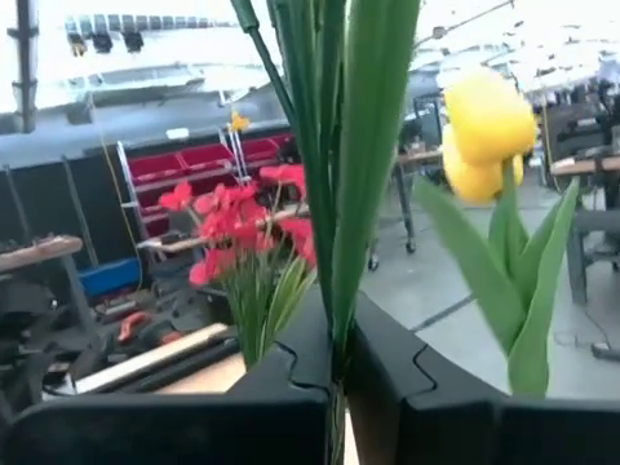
In this photo, of the point at (203, 45) and the point at (57, 209), the one closer to the camera is the point at (57, 209).
The estimated depth of the point at (123, 128) from the camera is 4.4 meters.
The distance between the lens and the point at (53, 231) is 3.9 meters.
Measured from the camera, the closer of the point at (574, 51) and the point at (88, 313) is the point at (88, 313).
Relative to the camera, the point at (109, 102) sits at a depth of 4.3 meters.
